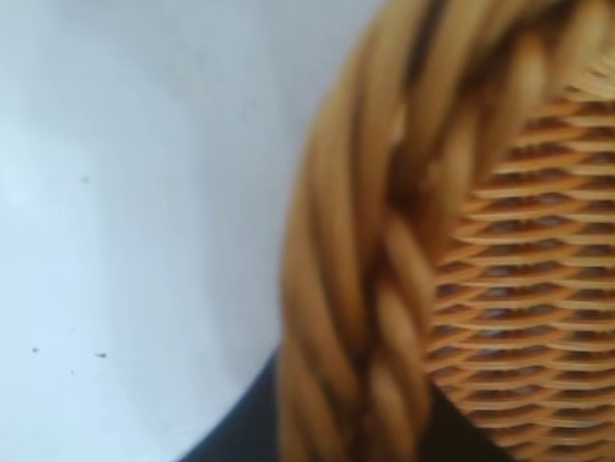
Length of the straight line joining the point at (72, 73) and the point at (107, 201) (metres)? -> 0.027 m.
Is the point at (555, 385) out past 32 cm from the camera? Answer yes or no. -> No.
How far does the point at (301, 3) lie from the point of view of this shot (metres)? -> 0.152 m.
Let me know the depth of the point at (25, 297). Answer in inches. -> 6.2 in.
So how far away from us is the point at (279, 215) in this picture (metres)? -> 0.165 m.
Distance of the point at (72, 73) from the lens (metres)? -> 0.146 m.
